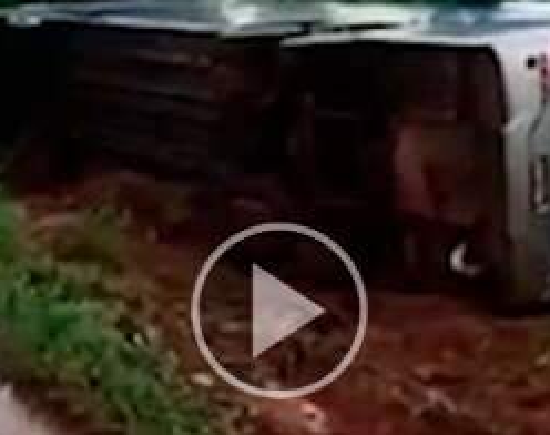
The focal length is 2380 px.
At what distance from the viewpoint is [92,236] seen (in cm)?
1381

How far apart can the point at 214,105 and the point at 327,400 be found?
4.63 metres

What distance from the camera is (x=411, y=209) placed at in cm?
1210

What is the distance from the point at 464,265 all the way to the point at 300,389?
6.70 feet

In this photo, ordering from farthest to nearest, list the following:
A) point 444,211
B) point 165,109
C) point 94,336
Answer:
point 165,109
point 444,211
point 94,336

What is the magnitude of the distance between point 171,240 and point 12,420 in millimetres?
5561

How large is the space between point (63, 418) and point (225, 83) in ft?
17.1

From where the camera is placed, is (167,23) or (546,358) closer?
(546,358)

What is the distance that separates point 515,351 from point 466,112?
133 cm

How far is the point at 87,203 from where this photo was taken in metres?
16.0

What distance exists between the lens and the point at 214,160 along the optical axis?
46.4 ft

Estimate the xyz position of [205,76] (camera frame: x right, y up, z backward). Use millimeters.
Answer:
(-416, 837, -14196)

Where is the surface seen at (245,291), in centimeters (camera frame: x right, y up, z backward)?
(-16, -40, -1281)

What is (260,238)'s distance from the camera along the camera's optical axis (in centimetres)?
1338

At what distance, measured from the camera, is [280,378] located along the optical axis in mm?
10222

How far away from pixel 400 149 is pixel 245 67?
1.78m

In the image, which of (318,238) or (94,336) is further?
(318,238)

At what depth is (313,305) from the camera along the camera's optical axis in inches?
491

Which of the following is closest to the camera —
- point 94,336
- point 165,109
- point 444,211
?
point 94,336

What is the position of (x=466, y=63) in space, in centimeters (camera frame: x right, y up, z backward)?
(93, 74, -1152)

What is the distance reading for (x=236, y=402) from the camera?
937 cm

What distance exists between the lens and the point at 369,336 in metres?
11.4

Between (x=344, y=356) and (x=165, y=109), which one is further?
(x=165, y=109)
